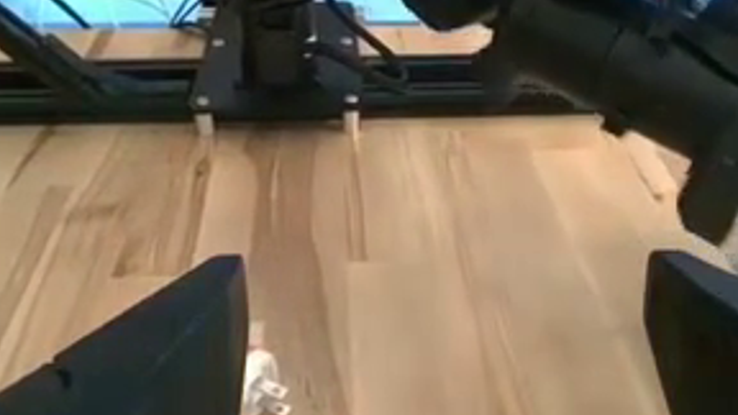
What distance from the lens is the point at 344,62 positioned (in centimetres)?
62.9

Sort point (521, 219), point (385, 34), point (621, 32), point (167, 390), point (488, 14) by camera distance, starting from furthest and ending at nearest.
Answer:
point (385, 34), point (521, 219), point (488, 14), point (621, 32), point (167, 390)

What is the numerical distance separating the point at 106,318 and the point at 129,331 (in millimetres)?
378

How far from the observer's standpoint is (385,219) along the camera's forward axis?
0.52 m

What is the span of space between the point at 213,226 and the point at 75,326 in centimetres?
10.5

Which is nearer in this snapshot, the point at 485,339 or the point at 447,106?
the point at 485,339

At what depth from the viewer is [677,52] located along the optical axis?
33.9 centimetres

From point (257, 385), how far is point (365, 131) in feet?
0.88

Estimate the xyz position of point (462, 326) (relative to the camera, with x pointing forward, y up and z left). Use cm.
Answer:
(43.5, -6.1, -4.9)

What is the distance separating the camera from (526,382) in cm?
40.3

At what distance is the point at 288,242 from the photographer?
0.49 metres

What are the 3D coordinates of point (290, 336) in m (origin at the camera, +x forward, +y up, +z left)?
(0.429, -0.065, 0.039)

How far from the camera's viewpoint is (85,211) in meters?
0.52

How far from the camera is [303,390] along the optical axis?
1.306 feet

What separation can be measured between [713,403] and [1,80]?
2.112 feet

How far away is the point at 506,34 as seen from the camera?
1.228ft

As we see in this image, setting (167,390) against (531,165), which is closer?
(167,390)

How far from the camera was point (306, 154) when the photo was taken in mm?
578

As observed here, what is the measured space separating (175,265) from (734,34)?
314mm

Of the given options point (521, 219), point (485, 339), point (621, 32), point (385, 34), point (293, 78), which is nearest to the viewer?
point (621, 32)

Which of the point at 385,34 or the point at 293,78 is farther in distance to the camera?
the point at 385,34

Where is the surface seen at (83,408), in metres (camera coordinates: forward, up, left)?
(0.067, -0.016, 0.022)

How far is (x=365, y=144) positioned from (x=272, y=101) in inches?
3.04
